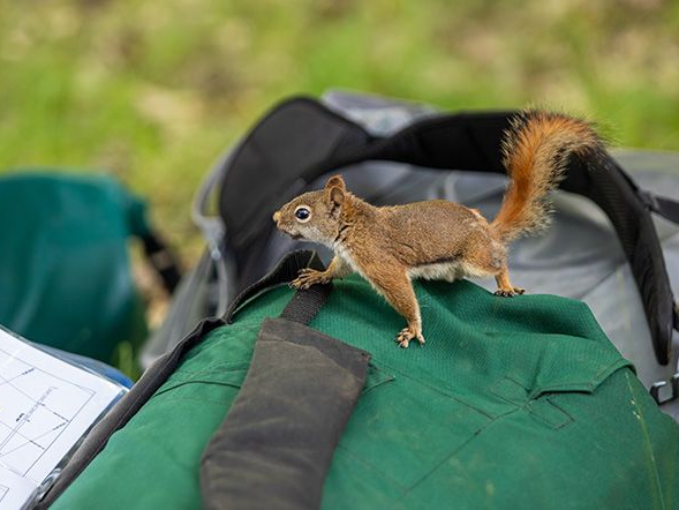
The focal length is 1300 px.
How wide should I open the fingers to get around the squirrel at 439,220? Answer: approximately 7.1 cm
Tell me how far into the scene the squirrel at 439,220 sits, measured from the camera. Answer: approximately 79.6 cm
